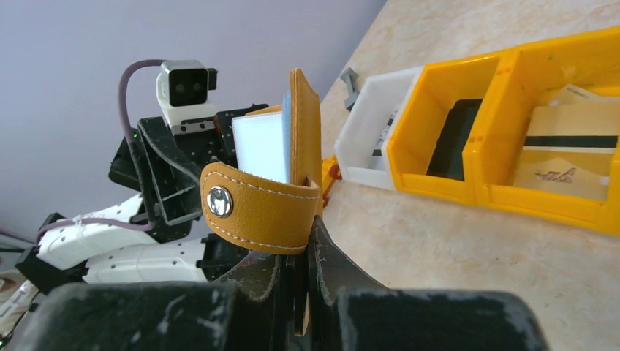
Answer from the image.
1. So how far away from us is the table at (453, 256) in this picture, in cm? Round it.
38
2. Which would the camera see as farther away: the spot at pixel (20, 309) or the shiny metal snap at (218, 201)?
spot at pixel (20, 309)
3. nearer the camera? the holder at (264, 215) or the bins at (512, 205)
holder
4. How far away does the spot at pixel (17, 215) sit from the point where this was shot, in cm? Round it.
65
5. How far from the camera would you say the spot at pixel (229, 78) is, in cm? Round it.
76
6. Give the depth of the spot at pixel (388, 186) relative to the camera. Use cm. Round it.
47
